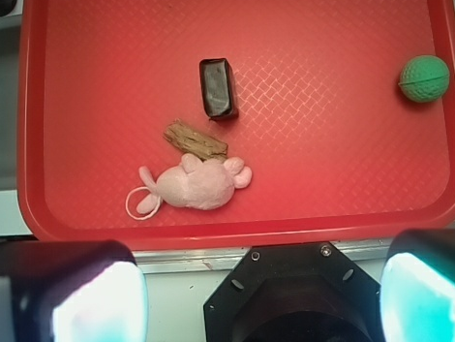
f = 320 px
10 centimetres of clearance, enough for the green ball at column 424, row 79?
yes

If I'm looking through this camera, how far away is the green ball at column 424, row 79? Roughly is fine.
Close to 11 inches.

